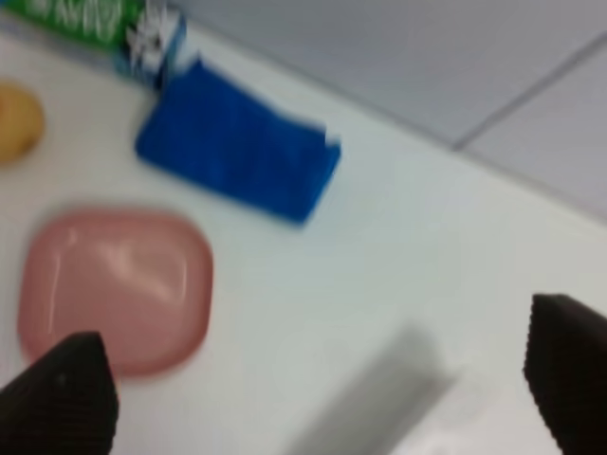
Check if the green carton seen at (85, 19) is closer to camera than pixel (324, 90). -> yes
